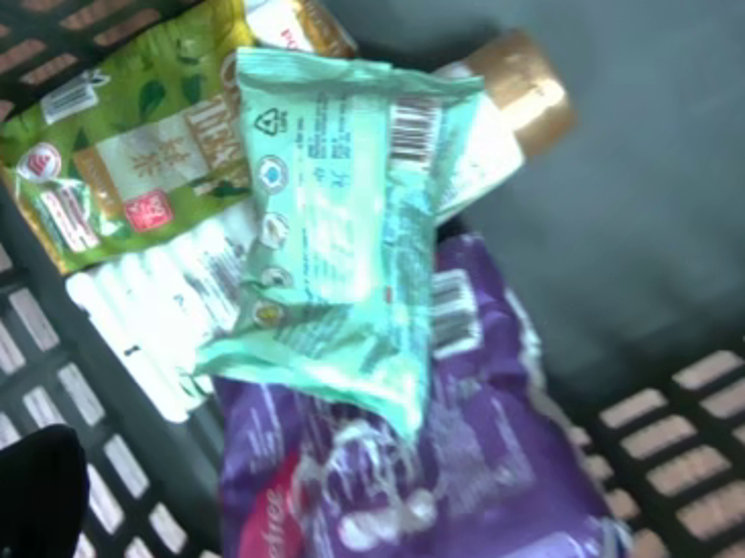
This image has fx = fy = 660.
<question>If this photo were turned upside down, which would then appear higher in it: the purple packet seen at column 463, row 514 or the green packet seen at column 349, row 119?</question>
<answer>the purple packet</answer>
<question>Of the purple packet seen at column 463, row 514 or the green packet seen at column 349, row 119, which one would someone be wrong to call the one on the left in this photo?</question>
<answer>the purple packet</answer>
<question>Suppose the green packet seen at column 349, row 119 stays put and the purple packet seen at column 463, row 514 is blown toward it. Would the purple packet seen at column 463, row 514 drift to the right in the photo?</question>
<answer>no</answer>
